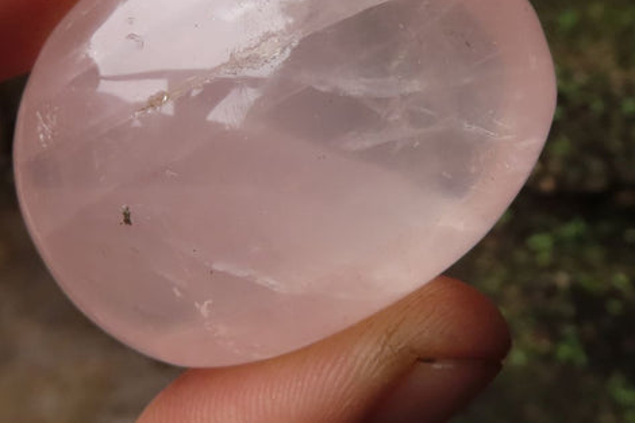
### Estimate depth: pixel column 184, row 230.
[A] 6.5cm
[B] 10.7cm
B

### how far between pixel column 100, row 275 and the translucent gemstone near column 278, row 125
2.2cm

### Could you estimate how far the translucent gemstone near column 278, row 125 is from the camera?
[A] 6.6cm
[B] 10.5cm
B

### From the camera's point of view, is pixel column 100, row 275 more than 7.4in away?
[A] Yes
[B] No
B

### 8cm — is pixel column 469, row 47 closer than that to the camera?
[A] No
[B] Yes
A

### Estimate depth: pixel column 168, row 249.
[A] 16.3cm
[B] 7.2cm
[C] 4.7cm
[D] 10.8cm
D

